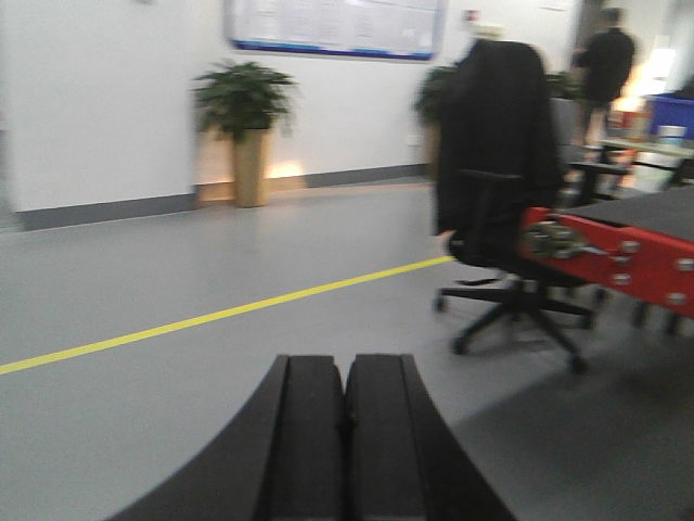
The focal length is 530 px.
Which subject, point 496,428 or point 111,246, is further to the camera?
point 111,246

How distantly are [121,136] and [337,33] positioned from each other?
5.071ft

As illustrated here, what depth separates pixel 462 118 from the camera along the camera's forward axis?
1.820m

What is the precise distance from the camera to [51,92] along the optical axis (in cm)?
283.2

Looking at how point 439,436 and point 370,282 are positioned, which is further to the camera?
point 370,282

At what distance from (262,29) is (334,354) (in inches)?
90.14

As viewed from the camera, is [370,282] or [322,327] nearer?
[322,327]

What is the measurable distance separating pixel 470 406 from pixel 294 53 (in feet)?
8.637

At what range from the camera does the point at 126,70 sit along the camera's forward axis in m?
2.923

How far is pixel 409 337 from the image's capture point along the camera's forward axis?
2051 mm

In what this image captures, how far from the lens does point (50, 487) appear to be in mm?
1287

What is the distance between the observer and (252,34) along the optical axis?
333.0cm

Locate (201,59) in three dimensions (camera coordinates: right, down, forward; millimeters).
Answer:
(-832, -1082, 3238)

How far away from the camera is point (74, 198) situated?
3.122 metres

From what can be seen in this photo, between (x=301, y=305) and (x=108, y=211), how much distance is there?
159.9 cm

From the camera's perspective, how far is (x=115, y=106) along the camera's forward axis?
2.984m

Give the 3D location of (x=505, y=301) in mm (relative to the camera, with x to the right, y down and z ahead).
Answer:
(651, 250, 2054)

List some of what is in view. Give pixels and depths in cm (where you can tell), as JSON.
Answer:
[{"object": "dark-clothed standing person", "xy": [606, 54]}, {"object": "dark jacket", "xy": [500, 140], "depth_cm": 188.1}]
